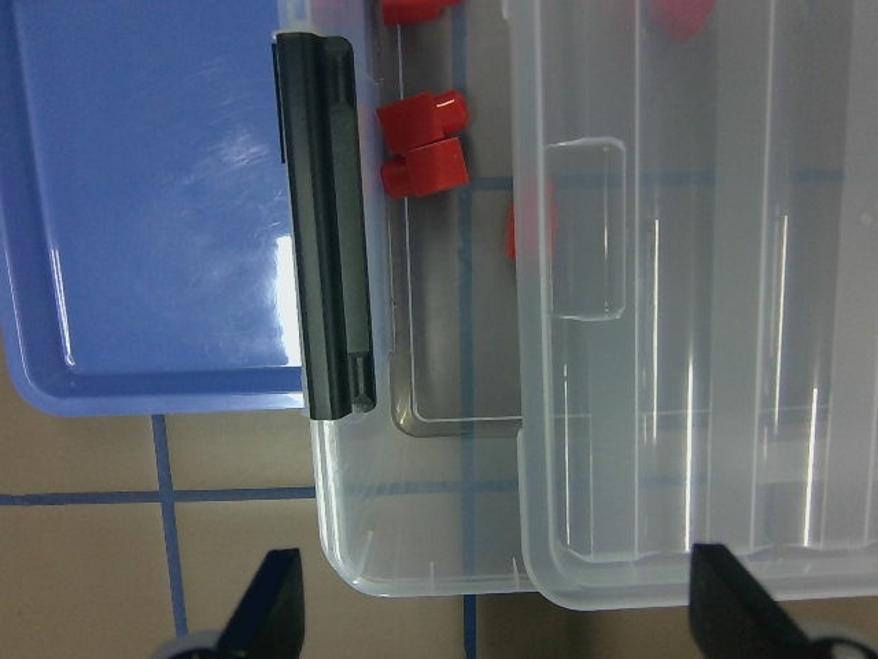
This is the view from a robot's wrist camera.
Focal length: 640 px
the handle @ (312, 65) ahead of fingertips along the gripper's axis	13.8 cm.
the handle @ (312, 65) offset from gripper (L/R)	7.1 cm to the left.
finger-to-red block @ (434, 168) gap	30.9 cm.
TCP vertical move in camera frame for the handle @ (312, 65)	Up.
